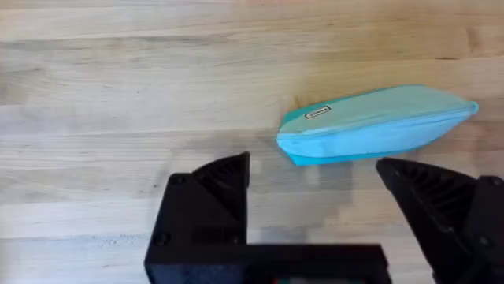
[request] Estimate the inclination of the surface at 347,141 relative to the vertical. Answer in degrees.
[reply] Around 24°
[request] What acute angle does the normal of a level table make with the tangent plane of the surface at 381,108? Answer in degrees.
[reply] Around 37°
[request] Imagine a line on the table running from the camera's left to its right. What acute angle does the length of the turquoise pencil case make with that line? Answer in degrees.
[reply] Around 12°
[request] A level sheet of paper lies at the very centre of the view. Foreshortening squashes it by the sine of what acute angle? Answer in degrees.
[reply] Around 86°
